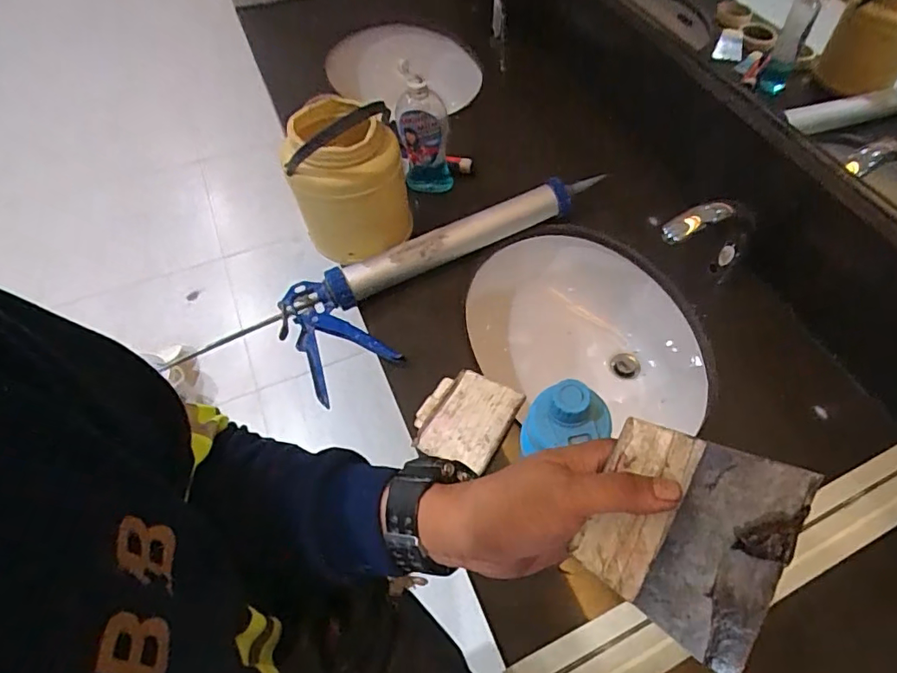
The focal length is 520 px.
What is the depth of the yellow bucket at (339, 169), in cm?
74.4
